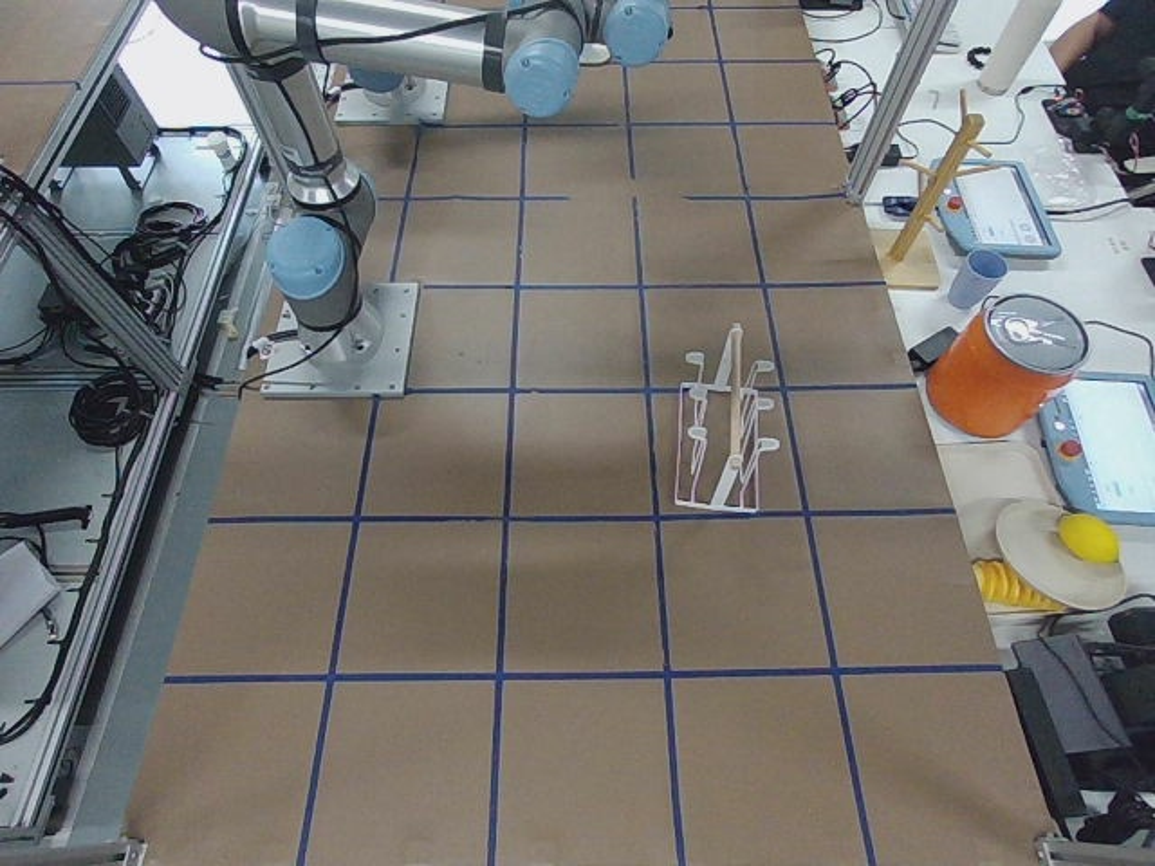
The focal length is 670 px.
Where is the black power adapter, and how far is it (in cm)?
(921, 356), 125.6 cm
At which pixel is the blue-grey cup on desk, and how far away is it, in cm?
(982, 271), 130.1 cm
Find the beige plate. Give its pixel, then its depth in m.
(1031, 538), 1.086 m
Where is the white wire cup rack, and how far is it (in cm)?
(719, 451), 111.8 cm
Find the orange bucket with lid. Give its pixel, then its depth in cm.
(1022, 350), 105.8 cm
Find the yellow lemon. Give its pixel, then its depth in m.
(1089, 536), 1.039 m
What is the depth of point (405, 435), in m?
1.136
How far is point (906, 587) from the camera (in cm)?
100.1
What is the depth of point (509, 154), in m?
1.495
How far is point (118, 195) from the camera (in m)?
2.341
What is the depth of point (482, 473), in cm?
110.1
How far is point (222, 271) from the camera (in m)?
2.217
